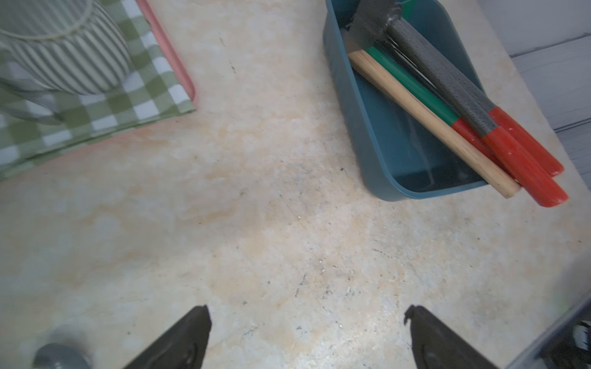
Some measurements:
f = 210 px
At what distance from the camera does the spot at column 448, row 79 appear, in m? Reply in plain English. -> 0.298 meters.
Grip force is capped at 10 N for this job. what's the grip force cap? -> The grip force cap is 10 N.
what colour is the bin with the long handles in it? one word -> Blue
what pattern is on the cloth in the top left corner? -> Green and white checks
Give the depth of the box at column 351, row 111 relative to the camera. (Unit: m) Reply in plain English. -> 0.298 meters.
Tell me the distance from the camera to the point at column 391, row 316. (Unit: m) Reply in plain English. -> About 0.282 meters from the camera.
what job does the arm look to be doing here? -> It looks like it's sorting or picking up handled tools at a bin on the counter.
